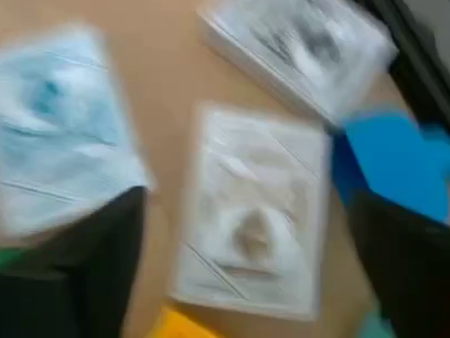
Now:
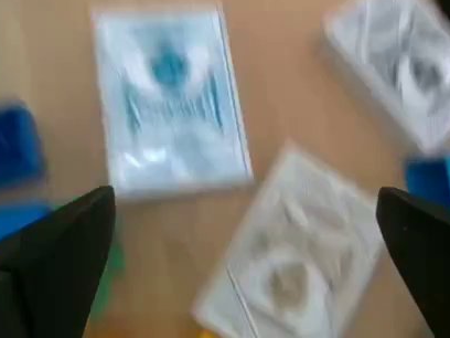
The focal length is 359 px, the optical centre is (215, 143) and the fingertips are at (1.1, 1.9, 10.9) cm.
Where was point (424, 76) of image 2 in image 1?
[322, 49]
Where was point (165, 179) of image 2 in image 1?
[62, 207]
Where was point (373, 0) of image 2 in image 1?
out of view
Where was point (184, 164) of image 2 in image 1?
[80, 187]
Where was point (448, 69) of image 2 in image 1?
[344, 36]
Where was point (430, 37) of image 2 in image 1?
[318, 6]
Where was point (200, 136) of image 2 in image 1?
[93, 156]
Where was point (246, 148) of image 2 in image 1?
[145, 157]
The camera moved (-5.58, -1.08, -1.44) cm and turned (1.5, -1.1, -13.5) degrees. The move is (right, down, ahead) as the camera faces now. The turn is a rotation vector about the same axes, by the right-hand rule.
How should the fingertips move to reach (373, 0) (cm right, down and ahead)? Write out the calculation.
Same point in image 1: out of view, so can't triangulate
Depth: about 20.7 cm
Right of the camera = (x - centre x) * depth / focal length = (373 - 215) * 20.7 / 359 = 9.1 cm
Down from the camera = (y - centre y) * depth / focal length = (0 - 143) * 20.7 / 359 = -8.2 cm
Offset = (right, down, depth) - fingertips = (9.1, -8.2, 20.7) - (1.1, 1.9, 10.9) = (8.0, -10.1, 9.8) cm
If I closed now, would that point be between the fingertips? no
